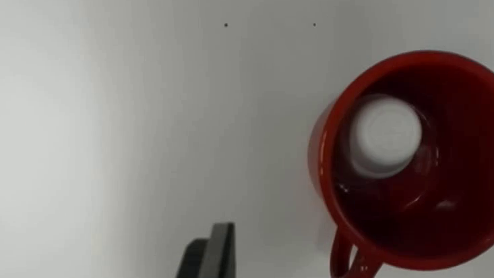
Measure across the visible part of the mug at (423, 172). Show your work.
True span ≈ 8.9 cm
Edge pixels: (394, 56), (447, 267)
Span in pixels = √((447 − 394)² + (267 − 56)²) = 218 px
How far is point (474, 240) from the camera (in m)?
0.202
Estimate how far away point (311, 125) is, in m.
0.282
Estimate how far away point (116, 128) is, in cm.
27.8
